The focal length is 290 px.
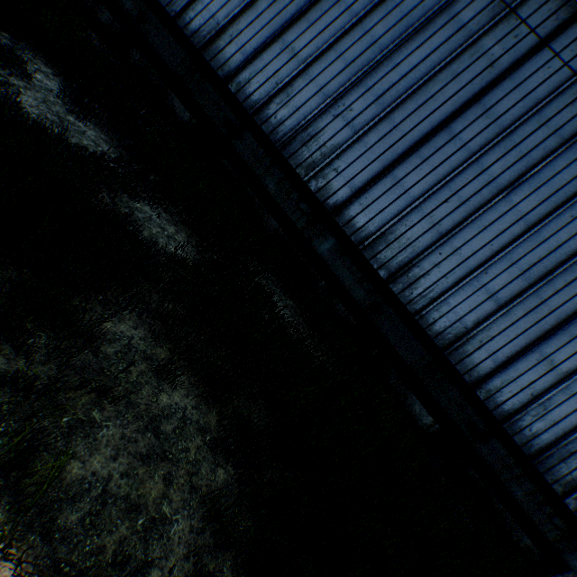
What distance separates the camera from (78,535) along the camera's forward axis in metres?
1.97

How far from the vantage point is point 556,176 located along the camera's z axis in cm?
890

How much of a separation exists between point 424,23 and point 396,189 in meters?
5.26

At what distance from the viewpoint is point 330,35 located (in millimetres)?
9438

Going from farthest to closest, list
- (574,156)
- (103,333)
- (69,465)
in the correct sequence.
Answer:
1. (574,156)
2. (103,333)
3. (69,465)

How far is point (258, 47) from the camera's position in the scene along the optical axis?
31.7 ft

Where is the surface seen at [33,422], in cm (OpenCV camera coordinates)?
(-177, 93, 200)

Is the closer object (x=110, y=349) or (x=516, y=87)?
(x=110, y=349)

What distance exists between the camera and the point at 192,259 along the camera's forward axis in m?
5.39

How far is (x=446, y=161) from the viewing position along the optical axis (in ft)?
30.1

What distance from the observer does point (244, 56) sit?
9719 millimetres

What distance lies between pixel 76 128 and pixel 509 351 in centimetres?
1249

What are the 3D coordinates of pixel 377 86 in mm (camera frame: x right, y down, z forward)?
(2874, -6550, 9336)

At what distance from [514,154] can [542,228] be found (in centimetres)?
246

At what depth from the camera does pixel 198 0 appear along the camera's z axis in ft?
32.2

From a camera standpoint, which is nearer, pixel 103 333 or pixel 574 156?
pixel 103 333

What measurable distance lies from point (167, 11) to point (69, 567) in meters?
14.2

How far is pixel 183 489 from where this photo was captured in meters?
2.68

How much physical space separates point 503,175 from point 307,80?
6962 mm

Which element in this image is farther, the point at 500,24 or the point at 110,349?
the point at 500,24

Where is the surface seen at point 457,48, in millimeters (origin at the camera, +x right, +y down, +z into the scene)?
(5319, -7560, 9078)

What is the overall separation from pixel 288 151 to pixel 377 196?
330 centimetres

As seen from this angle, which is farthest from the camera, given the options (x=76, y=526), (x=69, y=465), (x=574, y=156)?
(x=574, y=156)
